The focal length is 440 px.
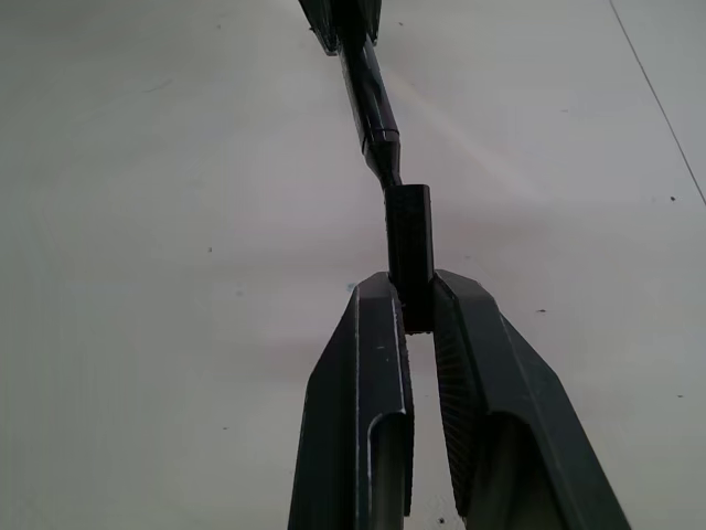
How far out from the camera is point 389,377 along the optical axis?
0.063m

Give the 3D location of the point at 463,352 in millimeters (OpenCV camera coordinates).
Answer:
(18, 14, 67)

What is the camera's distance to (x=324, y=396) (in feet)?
0.208

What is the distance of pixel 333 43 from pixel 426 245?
0.077 metres

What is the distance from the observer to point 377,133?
11.3 centimetres

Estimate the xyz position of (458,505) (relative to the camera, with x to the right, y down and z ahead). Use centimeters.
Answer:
(1.9, 4.0, 7.2)

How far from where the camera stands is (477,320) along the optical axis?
2.80 inches

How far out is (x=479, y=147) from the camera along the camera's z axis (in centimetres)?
23.8

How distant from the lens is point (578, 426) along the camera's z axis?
6.0 centimetres

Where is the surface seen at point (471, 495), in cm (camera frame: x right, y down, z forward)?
(1.9, 3.6, 6.7)

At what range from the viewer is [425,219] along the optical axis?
0.101 m

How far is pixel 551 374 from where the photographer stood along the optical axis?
0.213 ft

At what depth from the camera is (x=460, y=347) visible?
0.068 meters
